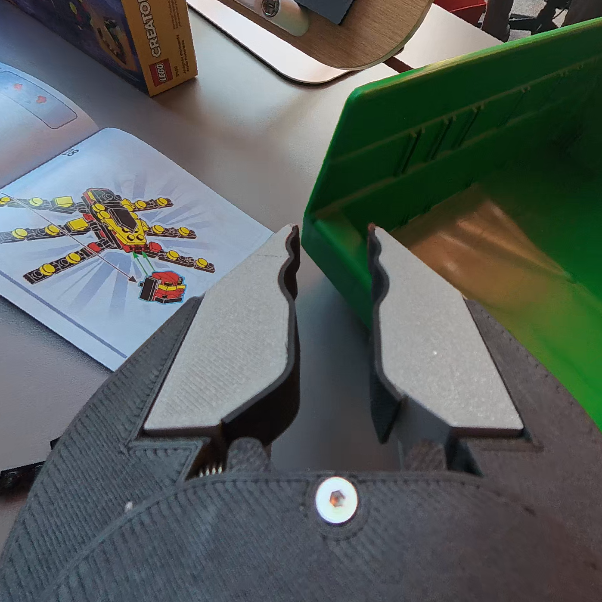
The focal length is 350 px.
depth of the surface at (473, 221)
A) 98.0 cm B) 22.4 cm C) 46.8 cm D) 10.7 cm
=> B)
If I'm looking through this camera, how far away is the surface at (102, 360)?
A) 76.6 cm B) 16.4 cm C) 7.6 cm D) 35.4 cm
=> B)
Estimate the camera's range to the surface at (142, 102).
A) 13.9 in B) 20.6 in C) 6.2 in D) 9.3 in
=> D)
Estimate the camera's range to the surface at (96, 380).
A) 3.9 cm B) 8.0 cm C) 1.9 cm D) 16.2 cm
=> D)
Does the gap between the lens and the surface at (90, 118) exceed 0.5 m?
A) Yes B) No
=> B)
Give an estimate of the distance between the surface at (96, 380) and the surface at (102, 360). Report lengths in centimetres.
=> 0.8 cm.
